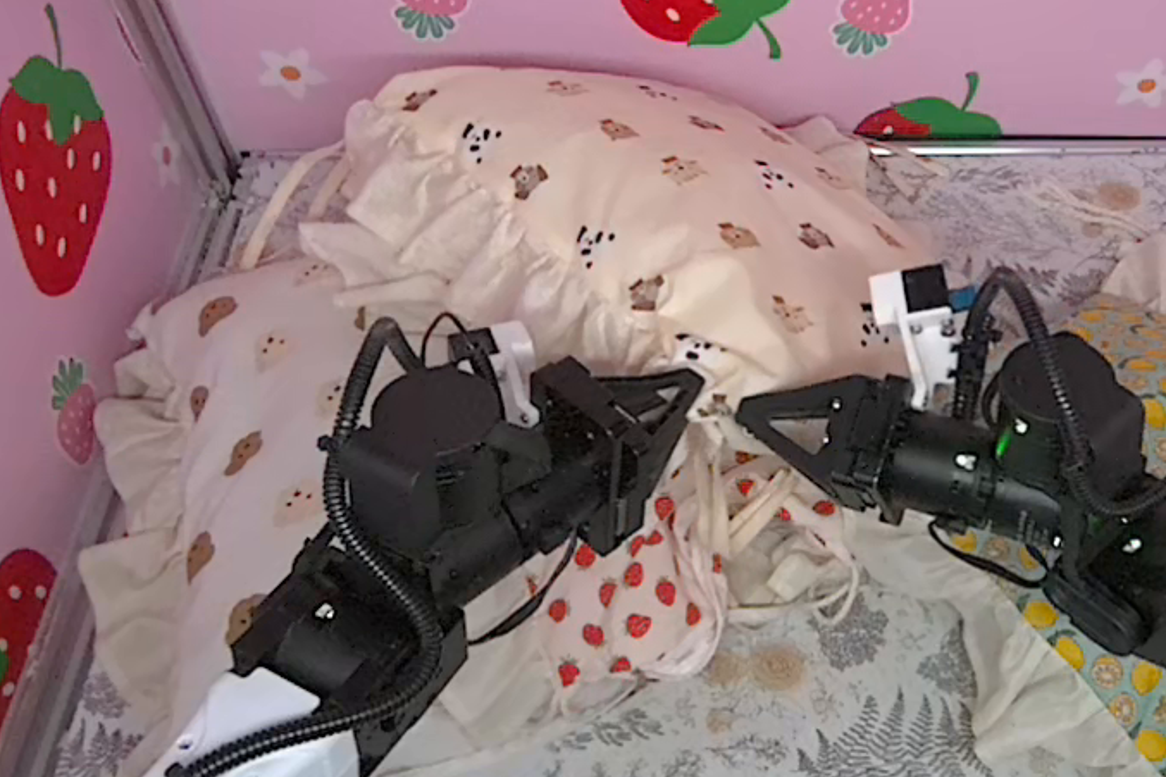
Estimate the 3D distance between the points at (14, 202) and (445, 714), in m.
0.50
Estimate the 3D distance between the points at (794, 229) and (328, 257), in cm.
37.0
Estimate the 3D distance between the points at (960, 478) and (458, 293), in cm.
41.1
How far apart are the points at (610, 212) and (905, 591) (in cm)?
36.9
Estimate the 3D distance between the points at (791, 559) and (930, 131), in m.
0.54
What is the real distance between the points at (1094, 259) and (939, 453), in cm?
53.7
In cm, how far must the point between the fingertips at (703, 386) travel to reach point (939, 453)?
14.6
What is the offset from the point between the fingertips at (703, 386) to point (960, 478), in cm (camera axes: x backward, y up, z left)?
6.1, -4.4, -14.1
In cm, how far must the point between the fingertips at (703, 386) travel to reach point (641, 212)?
16.9
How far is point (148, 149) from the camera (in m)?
1.17
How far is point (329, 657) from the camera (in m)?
0.55
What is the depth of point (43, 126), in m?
0.99
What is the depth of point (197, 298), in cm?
104.9
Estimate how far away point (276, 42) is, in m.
1.16
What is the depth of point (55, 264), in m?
1.00
